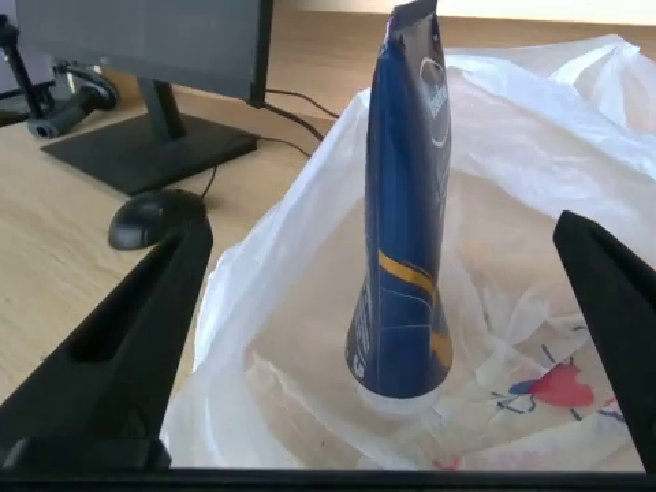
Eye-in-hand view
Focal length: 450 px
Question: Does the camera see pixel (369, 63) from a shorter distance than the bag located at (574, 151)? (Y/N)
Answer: N.

